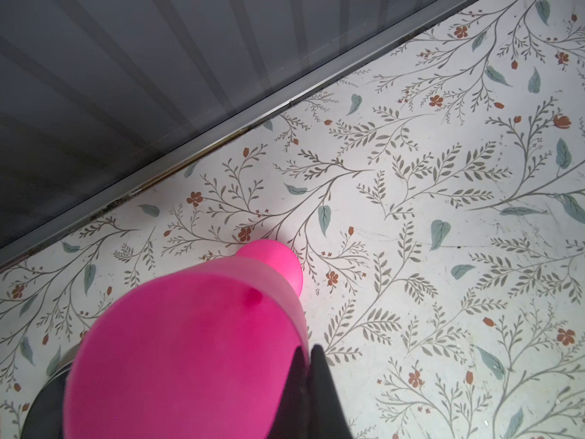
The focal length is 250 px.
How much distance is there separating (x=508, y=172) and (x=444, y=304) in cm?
14.6

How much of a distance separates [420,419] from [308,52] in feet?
1.27

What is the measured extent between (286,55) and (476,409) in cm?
39.4

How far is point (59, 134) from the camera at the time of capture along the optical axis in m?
0.27

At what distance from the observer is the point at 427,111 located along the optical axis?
0.892 ft

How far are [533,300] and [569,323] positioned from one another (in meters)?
0.03

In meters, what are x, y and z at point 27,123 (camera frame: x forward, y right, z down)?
(0.243, -0.244, -0.083)

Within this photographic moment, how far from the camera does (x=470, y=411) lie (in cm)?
20.9

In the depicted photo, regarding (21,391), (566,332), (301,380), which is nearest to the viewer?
(301,380)

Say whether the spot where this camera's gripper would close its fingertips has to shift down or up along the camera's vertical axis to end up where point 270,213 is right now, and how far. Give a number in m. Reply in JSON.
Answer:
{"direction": "up", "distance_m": 0.057}

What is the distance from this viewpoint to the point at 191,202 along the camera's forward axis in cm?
30.2

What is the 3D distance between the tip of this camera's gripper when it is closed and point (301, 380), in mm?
20

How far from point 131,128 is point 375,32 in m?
0.33

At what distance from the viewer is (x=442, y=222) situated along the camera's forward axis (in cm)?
24.5

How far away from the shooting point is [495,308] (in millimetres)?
221

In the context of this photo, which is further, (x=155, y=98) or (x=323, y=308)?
(x=155, y=98)

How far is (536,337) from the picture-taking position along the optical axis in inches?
8.28

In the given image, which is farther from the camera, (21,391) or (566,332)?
(21,391)

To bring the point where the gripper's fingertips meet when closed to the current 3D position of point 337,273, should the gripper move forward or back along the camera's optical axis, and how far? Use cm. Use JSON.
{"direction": "forward", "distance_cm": 16.1}

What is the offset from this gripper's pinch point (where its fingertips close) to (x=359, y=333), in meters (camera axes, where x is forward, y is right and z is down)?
(0.145, 0.062, 0.054)

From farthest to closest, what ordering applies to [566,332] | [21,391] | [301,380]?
1. [21,391]
2. [566,332]
3. [301,380]

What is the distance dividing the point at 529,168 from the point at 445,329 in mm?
179

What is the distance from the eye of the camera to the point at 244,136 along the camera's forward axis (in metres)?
0.31

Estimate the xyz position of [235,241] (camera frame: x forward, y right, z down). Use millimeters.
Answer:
(282, -63, 24)

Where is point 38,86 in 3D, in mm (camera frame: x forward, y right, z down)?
(223, -214, -105)

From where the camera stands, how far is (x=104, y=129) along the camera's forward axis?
28.2 centimetres

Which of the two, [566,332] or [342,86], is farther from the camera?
[342,86]
